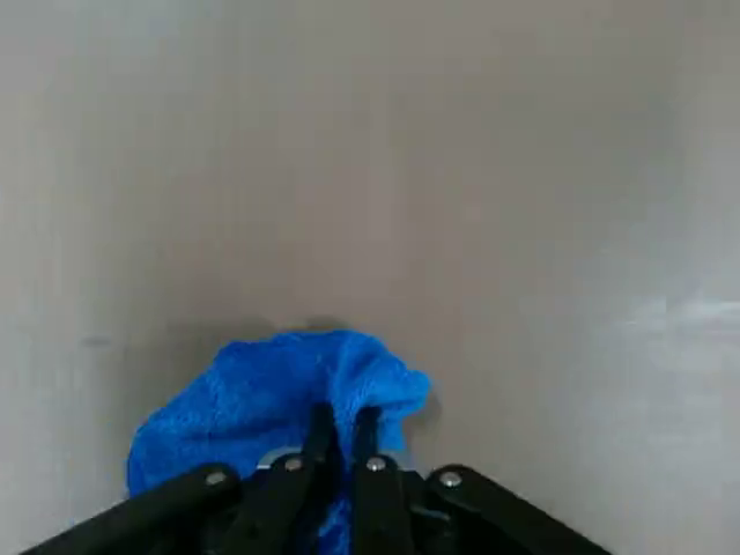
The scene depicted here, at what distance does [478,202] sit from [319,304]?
0.071 m

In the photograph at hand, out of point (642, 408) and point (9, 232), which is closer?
point (9, 232)

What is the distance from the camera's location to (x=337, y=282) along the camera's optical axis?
0.167 meters

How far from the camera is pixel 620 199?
17.8 centimetres

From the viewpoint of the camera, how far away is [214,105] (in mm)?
159

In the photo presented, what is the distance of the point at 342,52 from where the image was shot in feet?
0.535

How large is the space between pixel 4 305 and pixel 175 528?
0.382ft

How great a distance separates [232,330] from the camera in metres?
0.164

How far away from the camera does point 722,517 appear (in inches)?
7.42

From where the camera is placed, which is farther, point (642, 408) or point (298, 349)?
point (642, 408)

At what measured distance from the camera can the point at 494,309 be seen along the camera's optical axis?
6.84 inches

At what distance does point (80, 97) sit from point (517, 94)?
15.8 centimetres

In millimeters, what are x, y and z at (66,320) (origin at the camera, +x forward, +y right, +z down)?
(158, -108, 13)

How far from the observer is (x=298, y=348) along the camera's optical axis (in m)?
0.155

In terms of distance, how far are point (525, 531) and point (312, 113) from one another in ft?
0.471

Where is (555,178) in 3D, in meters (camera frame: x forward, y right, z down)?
(0.174, 0.071, -0.041)

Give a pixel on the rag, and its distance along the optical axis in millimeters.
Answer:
(278, 392), 149 millimeters

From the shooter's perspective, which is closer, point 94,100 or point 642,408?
point 94,100
